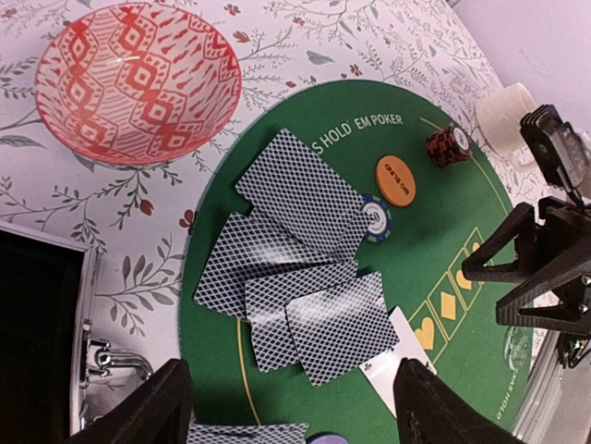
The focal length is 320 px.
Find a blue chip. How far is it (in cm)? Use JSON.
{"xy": [374, 207], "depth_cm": 25.6}
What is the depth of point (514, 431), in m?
0.295
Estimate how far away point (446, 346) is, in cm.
26.1
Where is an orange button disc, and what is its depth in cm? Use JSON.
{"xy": [397, 185], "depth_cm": 27.6}
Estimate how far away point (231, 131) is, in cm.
22.1
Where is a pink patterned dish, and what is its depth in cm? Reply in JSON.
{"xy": [138, 83], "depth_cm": 18.4}
